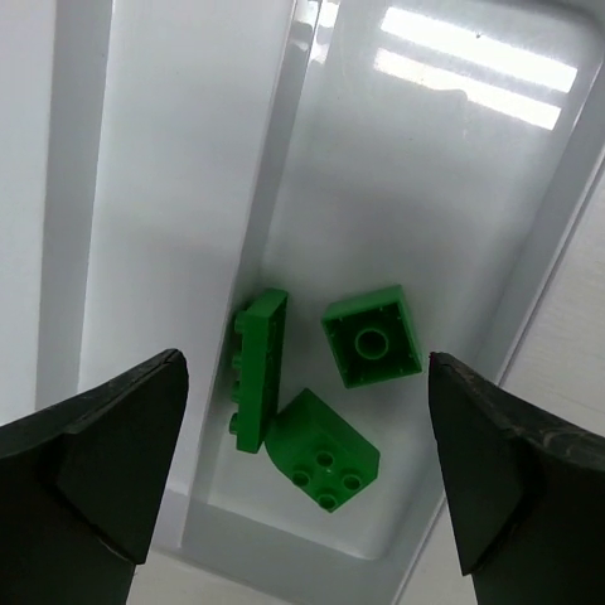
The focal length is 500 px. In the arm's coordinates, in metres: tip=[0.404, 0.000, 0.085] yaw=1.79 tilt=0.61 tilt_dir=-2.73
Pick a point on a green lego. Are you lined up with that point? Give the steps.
Green lego: pixel (367, 327)
Where the gripper would land if it went straight down: (326, 316)
Gap right in the image ≈ 0.017 m
Gap up in the image ≈ -0.003 m
Image right, in the arm's axes = (cos(yaw), sin(yaw)) = (cos(1.79), sin(1.79)) = (-0.217, 0.976)
Image up, in the arm's axes = (-sin(yaw), cos(yaw)) = (-0.976, -0.217)
Move = gap right × image right + gap up × image up = 0.017 × (-0.217, 0.976) + (-0.003) × (-0.976, -0.217) = (-0.001, 0.017) m
Target = tip + move = (0.404, 0.000) + (-0.001, 0.017) = (0.403, 0.017) m
Distance to move = √((-0.001)² + 0.017²) = 0.017 m
Lined up (within 0.02 m)? 0.017 < 0.02, so yes
